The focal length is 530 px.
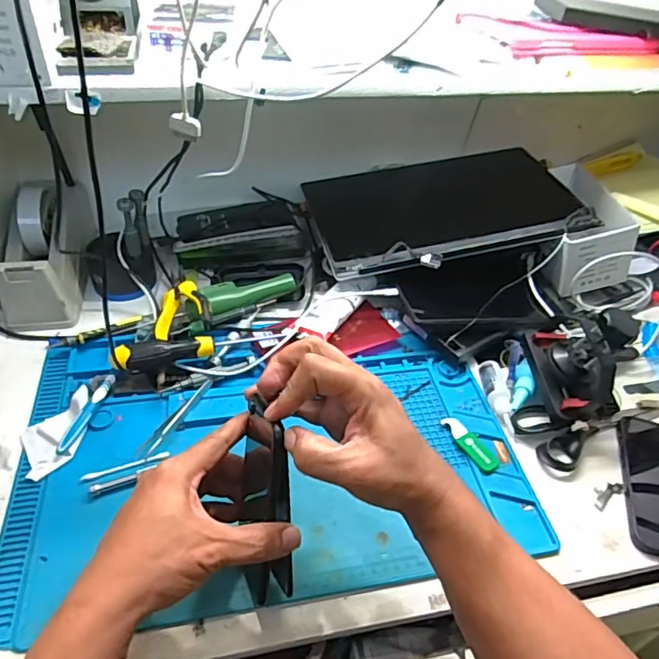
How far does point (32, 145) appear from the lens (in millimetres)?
667

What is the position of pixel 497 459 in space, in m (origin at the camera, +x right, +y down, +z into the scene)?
(0.170, 0.132, 0.535)

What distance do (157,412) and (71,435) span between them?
82 mm

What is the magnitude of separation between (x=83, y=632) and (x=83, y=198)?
0.577 metres

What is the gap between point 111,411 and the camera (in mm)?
549

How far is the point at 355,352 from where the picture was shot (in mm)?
618

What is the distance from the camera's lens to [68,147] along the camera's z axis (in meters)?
0.680

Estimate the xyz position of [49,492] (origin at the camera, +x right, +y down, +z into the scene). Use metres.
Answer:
(-0.254, 0.148, 0.483)

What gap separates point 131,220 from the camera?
0.630 m

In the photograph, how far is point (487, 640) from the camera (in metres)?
0.343

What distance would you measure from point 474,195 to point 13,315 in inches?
28.09

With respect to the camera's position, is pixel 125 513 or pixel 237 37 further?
pixel 237 37

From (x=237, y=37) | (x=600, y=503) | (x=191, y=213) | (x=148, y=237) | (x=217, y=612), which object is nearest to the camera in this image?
(x=217, y=612)

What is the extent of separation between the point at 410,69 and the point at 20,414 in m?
0.546

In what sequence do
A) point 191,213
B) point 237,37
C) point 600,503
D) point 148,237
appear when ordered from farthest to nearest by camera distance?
1. point 191,213
2. point 148,237
3. point 237,37
4. point 600,503

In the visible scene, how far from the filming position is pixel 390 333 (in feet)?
2.144

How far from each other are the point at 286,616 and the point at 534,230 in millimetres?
520

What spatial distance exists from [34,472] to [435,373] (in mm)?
426

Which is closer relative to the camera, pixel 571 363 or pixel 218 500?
pixel 218 500

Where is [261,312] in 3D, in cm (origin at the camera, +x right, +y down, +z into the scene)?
(-8.7, -2.1, 68.3)

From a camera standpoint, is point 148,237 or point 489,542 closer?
point 489,542

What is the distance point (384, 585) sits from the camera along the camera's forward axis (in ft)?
1.471

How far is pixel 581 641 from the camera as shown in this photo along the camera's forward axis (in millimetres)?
326
